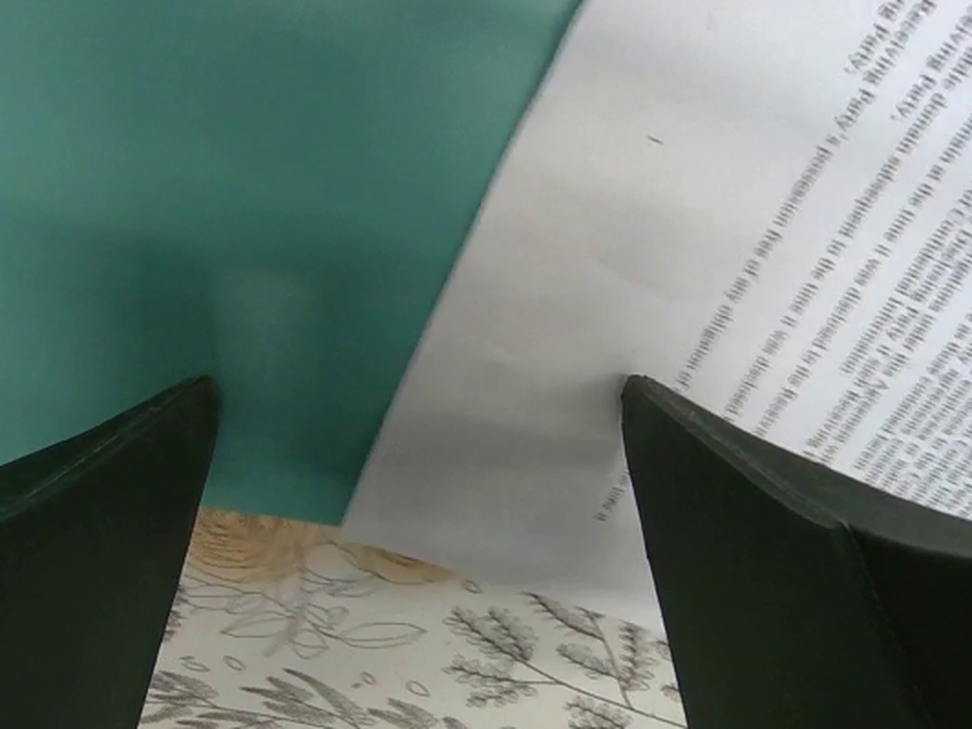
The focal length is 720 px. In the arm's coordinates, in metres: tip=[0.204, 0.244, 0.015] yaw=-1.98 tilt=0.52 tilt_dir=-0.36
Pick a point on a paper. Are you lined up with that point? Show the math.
Paper: pixel (744, 207)
Where the gripper would land: (416, 388)
Offset right in the picture ≈ 0.063 m
Offset up in the picture ≈ 0.039 m
Picture right, in the arm's axes = (cos(yaw), sin(yaw)) = (cos(-1.98), sin(-1.98)) = (-0.398, -0.917)
Picture up, in the arm's axes = (-sin(yaw), cos(yaw)) = (0.917, -0.398)
Move = offset right × picture right + offset up × picture up = 0.063 × (-0.398, -0.917) + 0.039 × (0.917, -0.398) = (0.011, -0.073) m
Goal = tip + move = (0.204, 0.244) + (0.011, -0.073) = (0.215, 0.171) m
Length of the move = √(0.011² + (-0.073)²) = 0.074 m
Lined up (within 0.02 m)? 0.074 ≥ 0.02, so no
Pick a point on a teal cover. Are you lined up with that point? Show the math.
Teal cover: pixel (179, 110)
Where the gripper would land: (416, 388)
Offset right in the picture ≈ -0.043 m
Offset up in the picture ≈ 0.057 m
Picture right, in the arm's axes = (cos(yaw), sin(yaw)) = (cos(-1.98), sin(-1.98)) = (-0.398, -0.917)
Picture up, in the arm's axes = (-sin(yaw), cos(yaw)) = (0.917, -0.398)
Move = offset right × picture right + offset up × picture up = -0.043 × (-0.398, -0.917) + 0.057 × (0.917, -0.398) = (0.069, 0.017) m
Goal = tip + move = (0.204, 0.244) + (0.069, 0.017) = (0.273, 0.261) m
Length of the move = √(0.069² + 0.017²) = 0.071 m
Lined up (within 0.02 m)? 0.071 ≥ 0.02, so no
